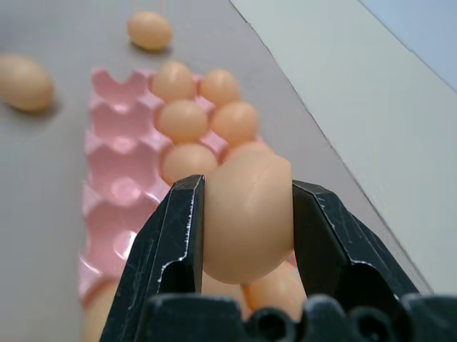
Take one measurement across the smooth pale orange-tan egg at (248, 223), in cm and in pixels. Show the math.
Actual size ≈ 4.3 cm
Endpoints: (248, 154), (248, 282)
Size in pixels = 282 − 154 = 128 px
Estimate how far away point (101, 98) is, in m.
0.24
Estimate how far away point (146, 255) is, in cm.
6.1
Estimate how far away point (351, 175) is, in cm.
29.5
